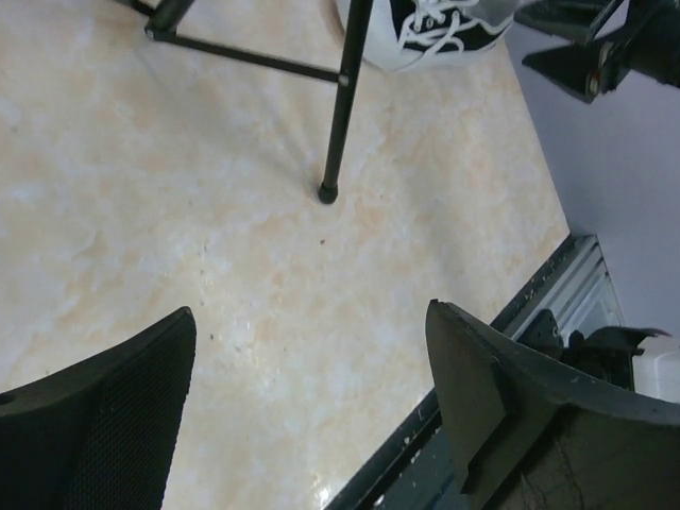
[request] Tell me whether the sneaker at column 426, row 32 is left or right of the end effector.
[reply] Going by the photo, right.
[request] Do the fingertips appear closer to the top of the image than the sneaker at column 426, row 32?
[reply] No.
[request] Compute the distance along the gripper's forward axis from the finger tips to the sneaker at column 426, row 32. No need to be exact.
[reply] Approx. 42 cm.
